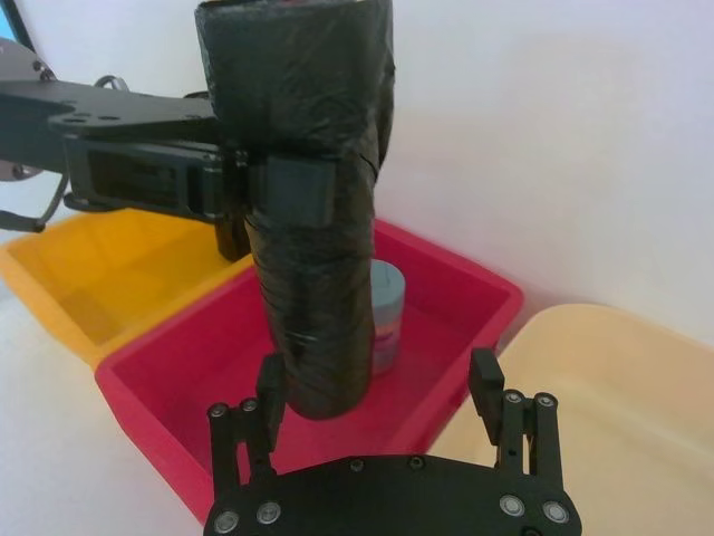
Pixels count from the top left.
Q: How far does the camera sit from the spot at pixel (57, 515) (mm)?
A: Approx. 271 mm
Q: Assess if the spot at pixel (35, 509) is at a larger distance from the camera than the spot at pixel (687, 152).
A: Yep
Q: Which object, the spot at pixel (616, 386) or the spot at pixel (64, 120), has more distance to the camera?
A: The spot at pixel (616, 386)
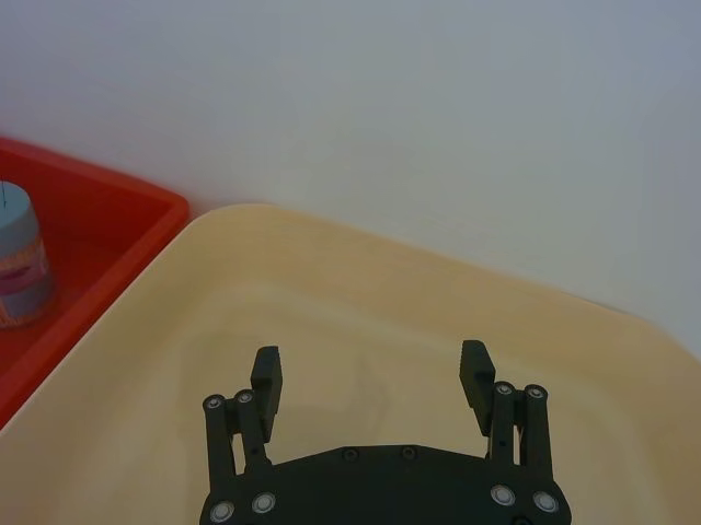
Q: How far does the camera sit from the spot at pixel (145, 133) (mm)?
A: Approx. 290 mm
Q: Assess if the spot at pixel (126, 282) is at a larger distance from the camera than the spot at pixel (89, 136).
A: Nope
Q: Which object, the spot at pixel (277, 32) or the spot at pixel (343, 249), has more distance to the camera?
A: The spot at pixel (343, 249)
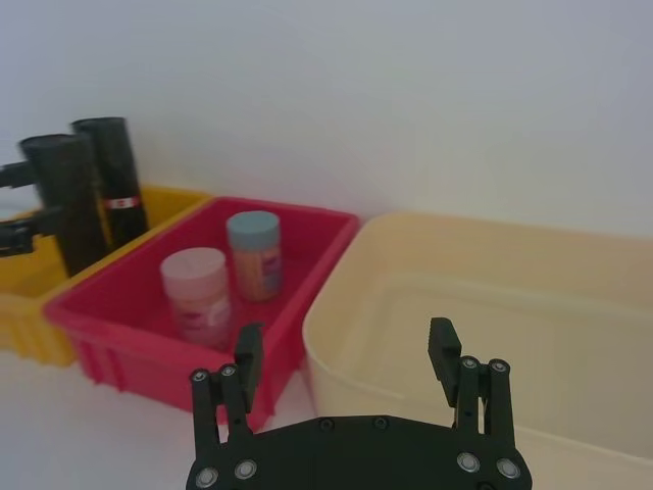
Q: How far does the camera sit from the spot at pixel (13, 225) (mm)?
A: Approx. 251 mm
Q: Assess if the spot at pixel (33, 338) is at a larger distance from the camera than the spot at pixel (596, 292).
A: Nope
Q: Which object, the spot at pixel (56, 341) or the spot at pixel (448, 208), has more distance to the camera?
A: The spot at pixel (448, 208)
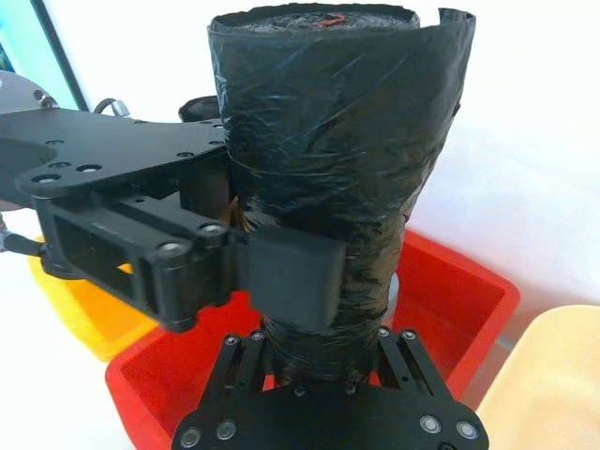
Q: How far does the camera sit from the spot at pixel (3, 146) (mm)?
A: Approx. 121 mm
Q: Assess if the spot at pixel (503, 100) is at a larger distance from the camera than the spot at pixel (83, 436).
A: Nope
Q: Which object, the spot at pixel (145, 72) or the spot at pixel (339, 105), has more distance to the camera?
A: The spot at pixel (145, 72)
